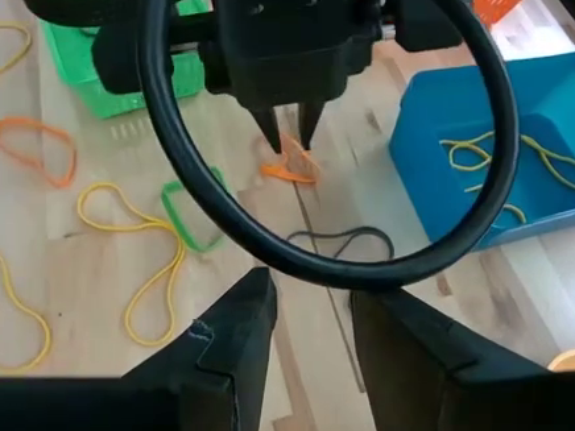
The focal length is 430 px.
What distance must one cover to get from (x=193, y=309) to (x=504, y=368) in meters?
0.235

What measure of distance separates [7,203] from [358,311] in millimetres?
282

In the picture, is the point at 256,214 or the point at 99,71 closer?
the point at 99,71

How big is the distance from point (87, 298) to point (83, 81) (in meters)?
0.140

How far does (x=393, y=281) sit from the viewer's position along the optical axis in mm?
90

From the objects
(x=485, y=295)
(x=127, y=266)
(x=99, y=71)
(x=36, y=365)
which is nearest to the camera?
(x=99, y=71)

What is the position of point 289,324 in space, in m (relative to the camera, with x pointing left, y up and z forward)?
(-0.001, -0.071, 0.279)

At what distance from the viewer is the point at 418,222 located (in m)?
0.327

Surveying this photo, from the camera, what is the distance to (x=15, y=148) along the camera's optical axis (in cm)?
30.6

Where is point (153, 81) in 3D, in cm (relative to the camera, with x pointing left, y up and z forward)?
(2.6, 2.6, 8.2)

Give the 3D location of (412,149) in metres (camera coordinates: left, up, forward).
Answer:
(-0.090, 0.048, 0.313)

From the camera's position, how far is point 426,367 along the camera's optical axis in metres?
0.067

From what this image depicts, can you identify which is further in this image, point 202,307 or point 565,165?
point 565,165

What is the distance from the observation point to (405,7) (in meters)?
0.200

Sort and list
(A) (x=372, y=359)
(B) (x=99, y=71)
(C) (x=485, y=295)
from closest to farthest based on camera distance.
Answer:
(A) (x=372, y=359) → (B) (x=99, y=71) → (C) (x=485, y=295)

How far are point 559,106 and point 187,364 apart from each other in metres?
0.423

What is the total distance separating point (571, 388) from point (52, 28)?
0.346m

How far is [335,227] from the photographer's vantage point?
31.5cm

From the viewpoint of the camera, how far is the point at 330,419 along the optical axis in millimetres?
257

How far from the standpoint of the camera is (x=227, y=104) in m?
0.351

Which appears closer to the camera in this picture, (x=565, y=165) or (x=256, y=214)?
(x=256, y=214)

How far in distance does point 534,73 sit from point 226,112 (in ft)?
0.815

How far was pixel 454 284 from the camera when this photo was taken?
30.8 cm
